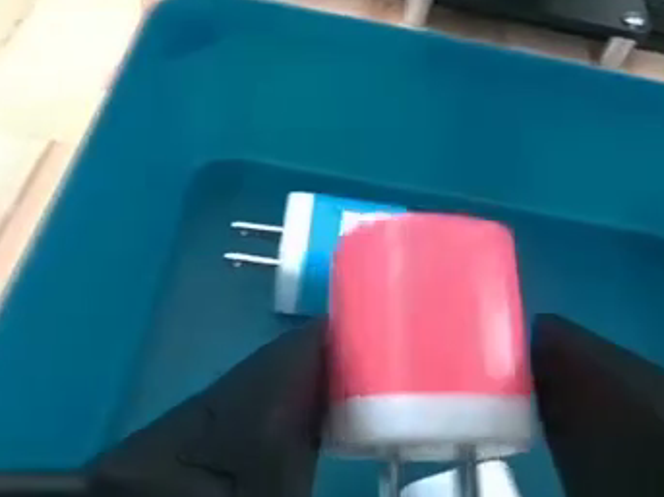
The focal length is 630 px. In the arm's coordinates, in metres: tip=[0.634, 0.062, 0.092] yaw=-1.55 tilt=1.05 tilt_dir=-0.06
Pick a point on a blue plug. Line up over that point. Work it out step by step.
Blue plug: at (308, 248)
Spot straight below the gripper: (438, 342)
Offset right in the image ≈ -0.024 m
Offset up in the image ≈ 0.066 m
Image right, in the arm's axes = (cos(yaw), sin(yaw)) = (cos(-1.55), sin(-1.55)) = (0.021, -1.000)
Image up, in the arm's axes = (-sin(yaw), cos(yaw)) = (1.000, 0.021)
Move = offset right × image right + offset up × image up = -0.024 × (0.021, -1.000) + 0.066 × (1.000, 0.021) = (0.065, 0.025) m
Goal = tip + move = (0.634, 0.062) + (0.065, 0.025) = (0.699, 0.087) m
Length of the move = √(0.065² + 0.025²) = 0.070 m
Already lined up (within 0.02 m)? 0.070 ≥ 0.02, so no
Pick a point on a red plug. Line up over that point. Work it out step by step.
Red plug: at (422, 335)
Spot straight below the gripper: (438, 342)
Offset right in the image ≈ -0.006 m
Offset up in the image ≈ -0.009 m
Image right, in the arm's axes = (cos(yaw), sin(yaw)) = (cos(-1.55), sin(-1.55)) = (0.021, -1.000)
Image up, in the arm's axes = (-sin(yaw), cos(yaw)) = (1.000, 0.021)
Move = offset right × image right + offset up × image up = -0.006 × (0.021, -1.000) + (-0.009) × (1.000, 0.021) = (-0.009, 0.006) m
Goal = tip + move = (0.634, 0.062) + (-0.009, 0.006) = (0.625, 0.068) m
Length of the move = √((-0.009)² + 0.006²) = 0.011 m
Already lined up (within 0.02 m)? 0.011 < 0.02, so yes
